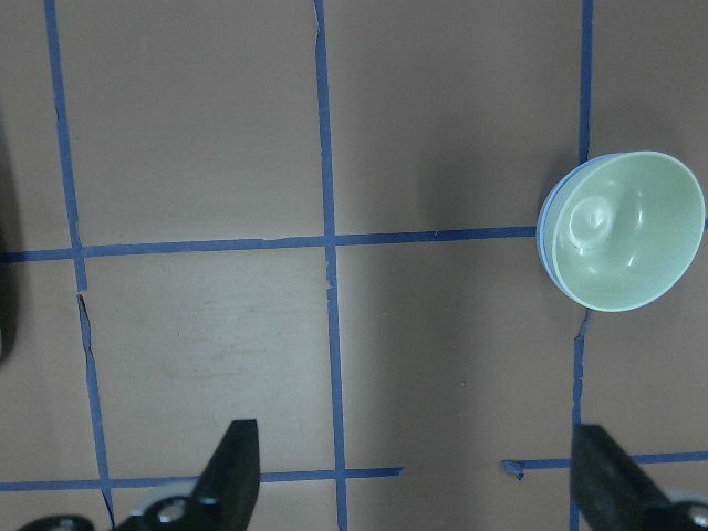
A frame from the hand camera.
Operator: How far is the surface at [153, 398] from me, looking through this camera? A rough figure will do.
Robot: 52 cm
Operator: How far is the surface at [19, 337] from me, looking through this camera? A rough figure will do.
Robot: 51 cm
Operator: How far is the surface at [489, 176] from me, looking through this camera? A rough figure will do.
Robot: 48 cm
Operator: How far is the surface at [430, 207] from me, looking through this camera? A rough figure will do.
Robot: 49 cm
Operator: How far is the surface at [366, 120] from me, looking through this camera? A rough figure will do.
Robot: 48 cm
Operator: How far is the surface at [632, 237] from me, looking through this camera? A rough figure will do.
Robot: 47 cm
